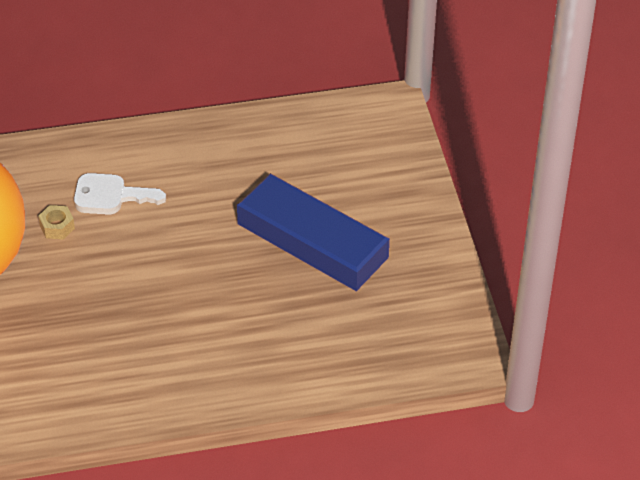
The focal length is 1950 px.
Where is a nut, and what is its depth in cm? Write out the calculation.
Position in the image: (53, 216)
Endpoints: (48, 206), (65, 237)
Apparent span = √((65 − 48)² + (237 − 206)²) = 35 px
Actual span ≈ 1.6 cm
Distance from the camera = focal length × actual span ÷ apparent span = 1950 × 1.6 ÷ 35 = 89.1 cm
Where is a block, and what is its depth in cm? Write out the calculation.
Position in the image: (313, 231)
Endpoints: (248, 194), (378, 268)
Apparent span = √((378 − 248)² + (268 − 194)²) = 150 px
Actual span ≈ 6.3 cm
Distance from the camera = focal length × actual span ÷ apparent span = 1950 × 6.3 ÷ 150 = 81.9 cm
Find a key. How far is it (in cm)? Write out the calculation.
Position in the image: (110, 194)
Endpoints: (76, 192), (165, 198)
Apparent span = √((165 − 76)² + (198 − 192)²) = 89 px
Actual span ≈ 3.8 cm
Distance from the camera = focal length × actual span ÷ apparent span = 1950 × 3.8 ÷ 89 = 83.3 cm
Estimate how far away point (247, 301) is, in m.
0.79
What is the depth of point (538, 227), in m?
0.69
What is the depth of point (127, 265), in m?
0.80
